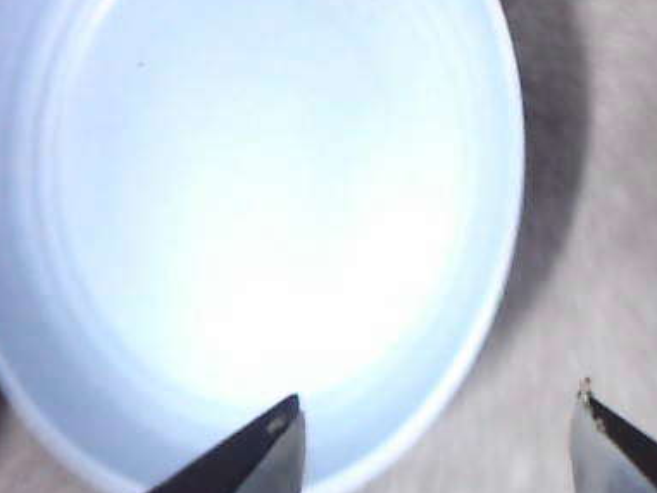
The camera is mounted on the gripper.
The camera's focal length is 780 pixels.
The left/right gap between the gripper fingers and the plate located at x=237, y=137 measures 6.5 cm left.
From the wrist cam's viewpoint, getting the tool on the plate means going up.
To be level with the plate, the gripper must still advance 14.3 cm.
